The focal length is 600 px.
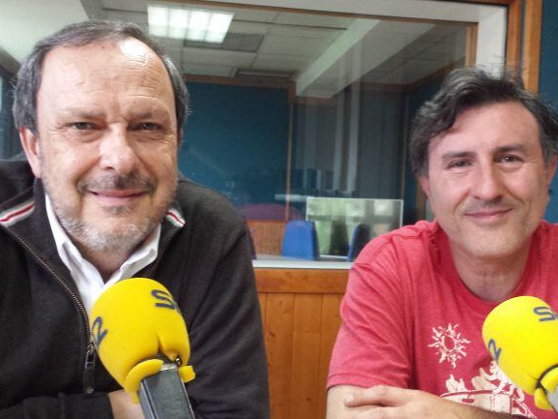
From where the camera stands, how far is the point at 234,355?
1246 millimetres

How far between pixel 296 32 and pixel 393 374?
116 inches

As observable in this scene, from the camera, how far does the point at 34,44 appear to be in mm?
1278

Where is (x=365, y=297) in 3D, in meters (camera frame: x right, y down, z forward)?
(0.20, 0.20, 1.36)

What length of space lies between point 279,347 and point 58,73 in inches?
72.2

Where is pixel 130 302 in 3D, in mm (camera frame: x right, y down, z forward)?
(-195, 121, 787)

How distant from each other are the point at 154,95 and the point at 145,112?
0.05m

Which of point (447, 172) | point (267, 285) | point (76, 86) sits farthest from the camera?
point (267, 285)

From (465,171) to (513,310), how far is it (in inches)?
19.5

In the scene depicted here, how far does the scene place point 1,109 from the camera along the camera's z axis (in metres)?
3.06

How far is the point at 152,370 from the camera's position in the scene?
65 cm

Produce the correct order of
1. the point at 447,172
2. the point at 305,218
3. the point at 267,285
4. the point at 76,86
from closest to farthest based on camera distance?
the point at 76,86 < the point at 447,172 < the point at 267,285 < the point at 305,218

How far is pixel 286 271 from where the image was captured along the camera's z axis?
108 inches

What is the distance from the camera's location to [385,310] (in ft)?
4.37

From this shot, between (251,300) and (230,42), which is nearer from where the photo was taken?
(251,300)

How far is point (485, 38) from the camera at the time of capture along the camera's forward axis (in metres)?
2.95

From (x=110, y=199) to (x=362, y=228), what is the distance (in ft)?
7.74

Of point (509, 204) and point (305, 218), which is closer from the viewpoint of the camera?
point (509, 204)

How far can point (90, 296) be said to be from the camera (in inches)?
49.9

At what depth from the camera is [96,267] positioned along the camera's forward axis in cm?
131

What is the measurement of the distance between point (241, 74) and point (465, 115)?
8.68ft

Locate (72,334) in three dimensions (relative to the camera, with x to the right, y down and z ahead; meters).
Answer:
(-0.42, 0.25, 1.21)
